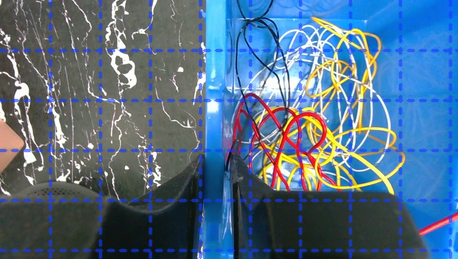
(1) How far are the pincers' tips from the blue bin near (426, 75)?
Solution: 150 millimeters
